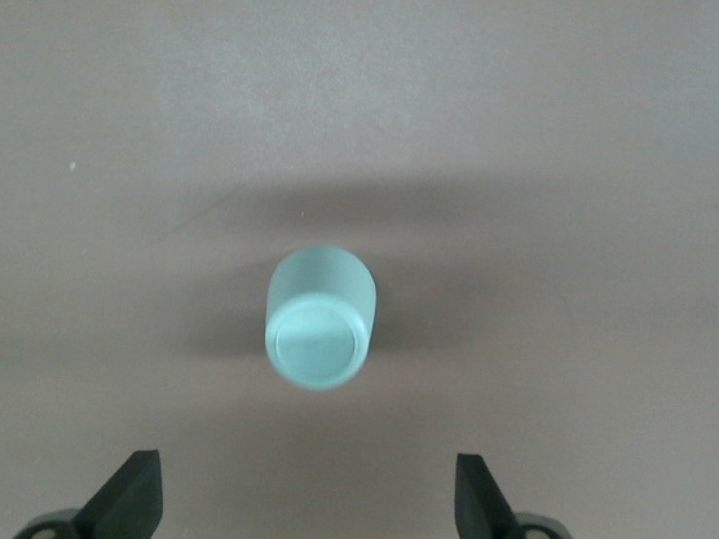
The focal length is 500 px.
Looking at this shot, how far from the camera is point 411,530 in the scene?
1.299 ft

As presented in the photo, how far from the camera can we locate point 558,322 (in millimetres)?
357

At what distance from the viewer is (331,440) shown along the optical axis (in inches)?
14.70

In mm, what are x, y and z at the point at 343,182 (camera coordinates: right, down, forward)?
(-11, -56, 328)

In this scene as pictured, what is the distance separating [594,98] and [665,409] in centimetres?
23.6

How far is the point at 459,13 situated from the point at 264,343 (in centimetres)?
24.7

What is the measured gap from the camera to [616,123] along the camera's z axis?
325mm

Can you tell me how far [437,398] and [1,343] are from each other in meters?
0.315

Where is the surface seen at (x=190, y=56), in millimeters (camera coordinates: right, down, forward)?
(-103, -130, 305)

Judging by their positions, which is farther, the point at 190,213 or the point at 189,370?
the point at 189,370

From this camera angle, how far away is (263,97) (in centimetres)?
31.3

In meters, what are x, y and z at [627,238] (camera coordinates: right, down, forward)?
(0.182, -0.021, 0.344)

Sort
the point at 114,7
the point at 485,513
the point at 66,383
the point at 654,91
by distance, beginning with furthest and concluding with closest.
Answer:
the point at 66,383 > the point at 654,91 > the point at 114,7 > the point at 485,513

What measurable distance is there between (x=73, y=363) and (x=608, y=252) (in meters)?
0.385

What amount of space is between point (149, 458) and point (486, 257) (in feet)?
0.852

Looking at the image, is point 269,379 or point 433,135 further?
point 269,379

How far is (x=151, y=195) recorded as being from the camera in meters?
0.325

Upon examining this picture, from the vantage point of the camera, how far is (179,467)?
1.227 feet

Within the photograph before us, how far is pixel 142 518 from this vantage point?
13.3 cm

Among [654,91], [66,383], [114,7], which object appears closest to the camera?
[114,7]

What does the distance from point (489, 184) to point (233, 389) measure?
0.754 ft

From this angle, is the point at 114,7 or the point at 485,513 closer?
the point at 485,513

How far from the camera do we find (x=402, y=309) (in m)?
0.351
